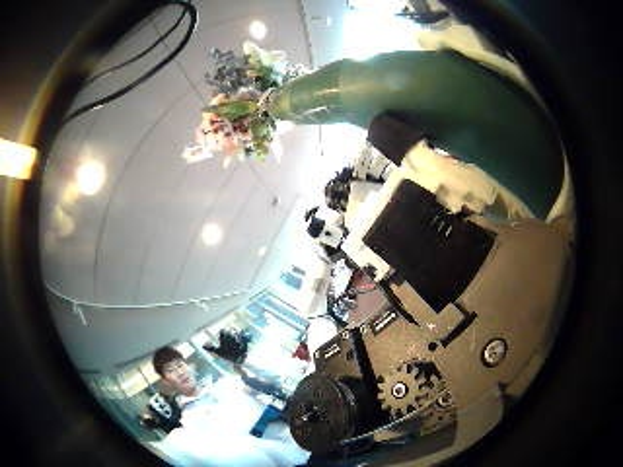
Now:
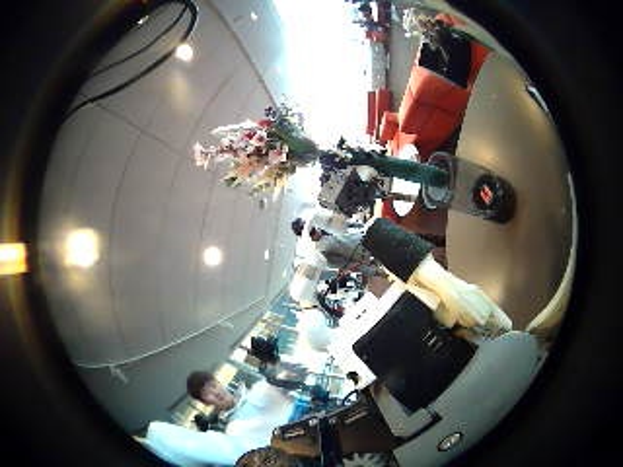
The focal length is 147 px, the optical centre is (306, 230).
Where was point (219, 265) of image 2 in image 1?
[214, 245]
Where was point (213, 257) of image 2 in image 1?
[211, 236]
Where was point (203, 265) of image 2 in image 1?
[199, 240]
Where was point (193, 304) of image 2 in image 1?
[177, 274]
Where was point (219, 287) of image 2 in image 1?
[207, 266]
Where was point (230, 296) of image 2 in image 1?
[215, 279]
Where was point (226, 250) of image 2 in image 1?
[226, 233]
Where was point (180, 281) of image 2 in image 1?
[173, 246]
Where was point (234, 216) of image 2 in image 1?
[246, 203]
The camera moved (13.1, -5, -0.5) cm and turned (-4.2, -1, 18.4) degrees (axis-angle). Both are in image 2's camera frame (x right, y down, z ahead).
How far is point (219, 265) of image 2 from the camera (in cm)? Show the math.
Match in image 1: (214, 245)
Lens distortion: too large to triangulate
Estimated depth ≈ 185.6 cm
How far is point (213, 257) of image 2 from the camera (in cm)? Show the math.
Match in image 1: (211, 236)
Lens distortion: too large to triangulate
Estimated depth ≈ 174.5 cm
